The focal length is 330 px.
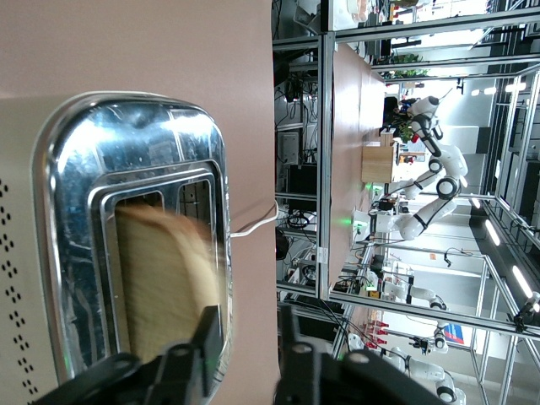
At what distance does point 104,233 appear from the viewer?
0.542 ft

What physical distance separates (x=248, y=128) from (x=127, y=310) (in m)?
0.549

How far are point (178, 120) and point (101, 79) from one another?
0.693ft

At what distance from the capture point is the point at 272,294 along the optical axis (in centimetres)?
88.0

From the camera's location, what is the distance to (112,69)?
0.370 metres

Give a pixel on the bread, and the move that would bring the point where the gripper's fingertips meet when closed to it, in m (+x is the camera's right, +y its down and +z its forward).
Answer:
(164,283), offset (-0.046, -0.018, 0.008)

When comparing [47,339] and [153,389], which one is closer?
[153,389]

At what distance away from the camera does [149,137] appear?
0.616 feet

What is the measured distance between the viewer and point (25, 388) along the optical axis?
0.172m

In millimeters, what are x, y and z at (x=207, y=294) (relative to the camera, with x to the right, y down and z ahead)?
(-33, 47, 169)

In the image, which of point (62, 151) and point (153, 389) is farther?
point (62, 151)

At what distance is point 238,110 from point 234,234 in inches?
9.65

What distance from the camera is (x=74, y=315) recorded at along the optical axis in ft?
0.512

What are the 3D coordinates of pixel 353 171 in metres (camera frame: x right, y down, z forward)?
(0.497, -0.195, 1.980)

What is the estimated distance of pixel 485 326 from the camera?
1589 mm

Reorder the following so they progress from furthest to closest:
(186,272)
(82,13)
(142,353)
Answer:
(82,13)
(142,353)
(186,272)

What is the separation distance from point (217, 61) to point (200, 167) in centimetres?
39.7

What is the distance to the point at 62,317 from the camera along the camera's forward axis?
0.499 ft
